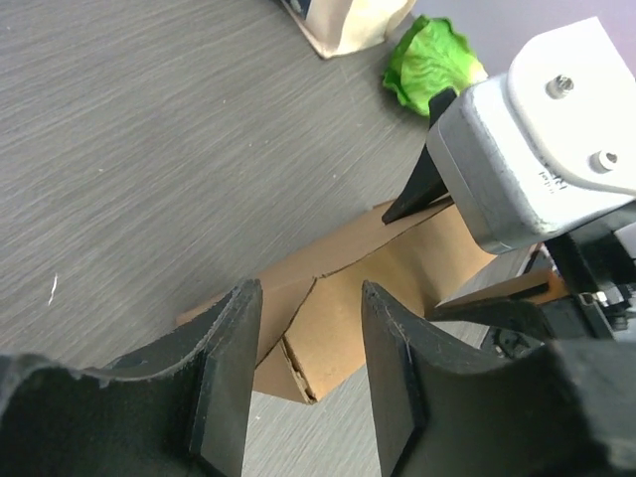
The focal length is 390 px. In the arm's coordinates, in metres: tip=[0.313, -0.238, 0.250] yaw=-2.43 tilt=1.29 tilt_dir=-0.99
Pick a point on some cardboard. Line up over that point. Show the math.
Cardboard: pixel (422, 255)
Spot straight below the gripper: (267, 312)
Error right in the image ≈ 0.102 m
Error up in the image ≈ 0.044 m
Image right, in the arm's axes = (cos(yaw), sin(yaw)) = (cos(-2.43), sin(-2.43)) = (-0.757, -0.653)
Image up, in the arm's axes = (-sin(yaw), cos(yaw)) = (0.653, -0.757)
Move = error right * image right + error up * image up = 0.102 * (-0.757, -0.653) + 0.044 * (0.653, -0.757) = (-0.048, -0.100) m
Goal = tip + move = (0.313, -0.238) + (-0.048, -0.100) = (0.265, -0.338) m
Length of the move = sqrt((-0.048)^2 + (-0.100)^2) = 0.111 m
Lined up already (within 0.02 m)? 0.111 >= 0.02, so no
